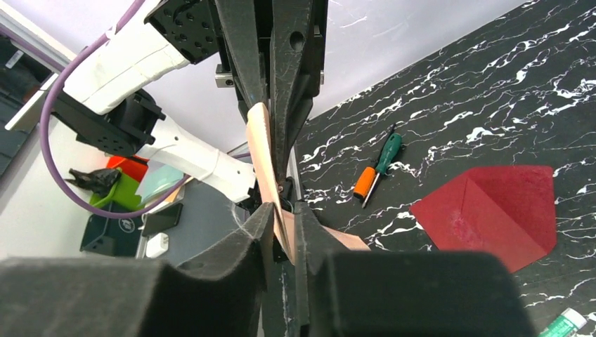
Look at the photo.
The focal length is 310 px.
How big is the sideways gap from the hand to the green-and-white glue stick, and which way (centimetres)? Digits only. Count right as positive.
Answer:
31.5
